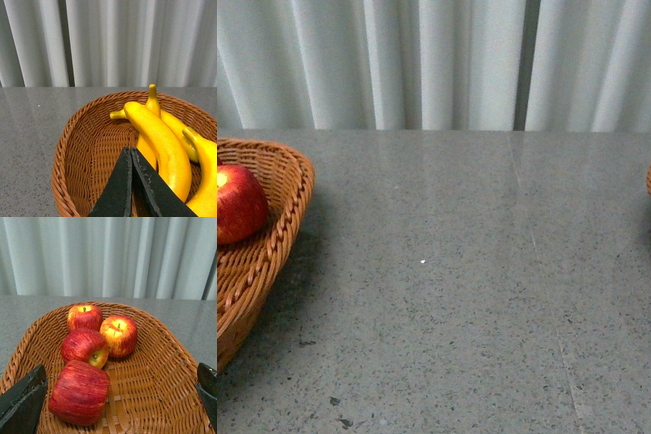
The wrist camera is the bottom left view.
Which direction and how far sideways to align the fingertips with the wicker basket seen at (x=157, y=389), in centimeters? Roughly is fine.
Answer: right 7 centimeters
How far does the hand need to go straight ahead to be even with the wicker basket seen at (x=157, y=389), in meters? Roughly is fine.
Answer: approximately 0.11 meters
